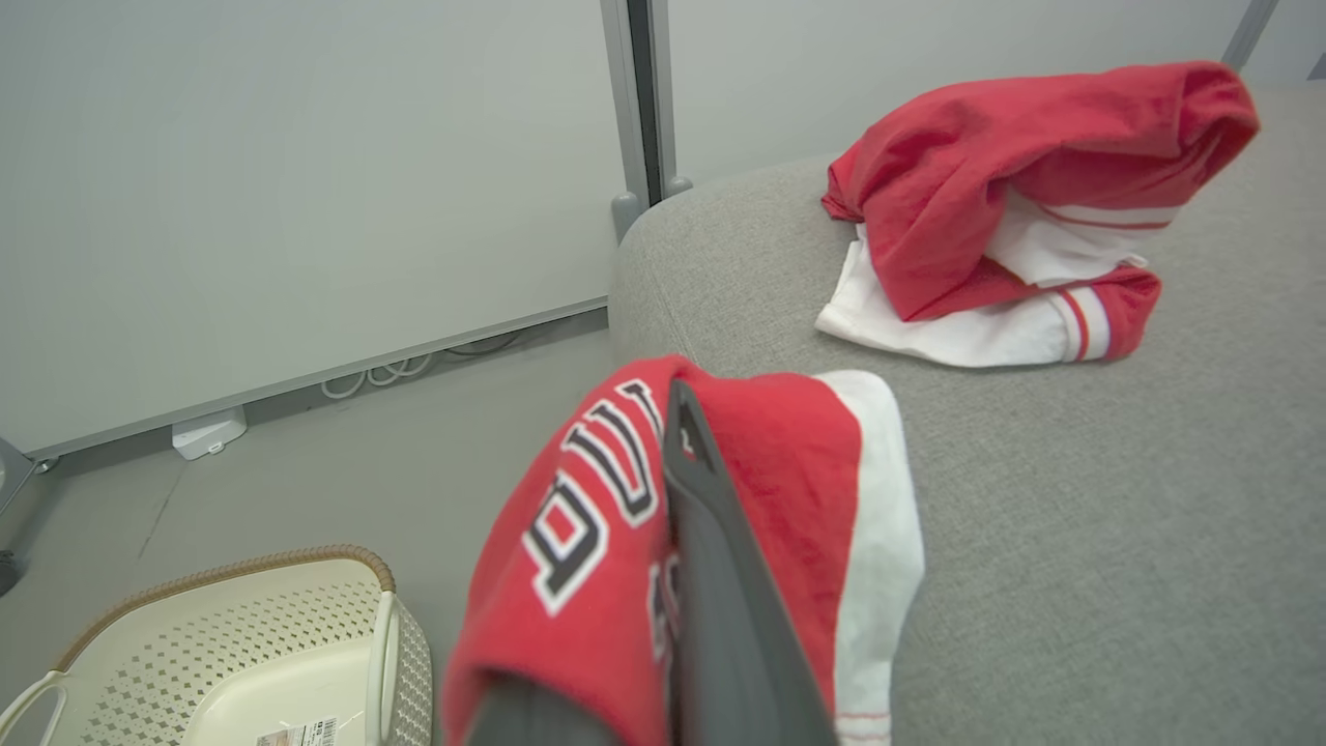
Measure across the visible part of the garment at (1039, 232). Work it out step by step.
True span ≈ 12.5 cm
Edges: (1029, 78), (1048, 361)
Span in the image = √((1048 − 1029)² + (361 − 78)²) = 284 px
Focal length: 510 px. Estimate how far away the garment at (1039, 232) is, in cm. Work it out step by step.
Depth = focal length × true span ÷ span in the image = 510 × 12.5 ÷ 284 = 22.4 cm
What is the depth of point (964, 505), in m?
0.195
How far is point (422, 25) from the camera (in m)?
0.518
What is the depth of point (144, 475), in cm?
73.0
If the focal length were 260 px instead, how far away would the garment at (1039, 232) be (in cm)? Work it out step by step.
Depth = focal length × true span ÷ span in the image = 260 × 12.5 ÷ 284 = 11.4 cm
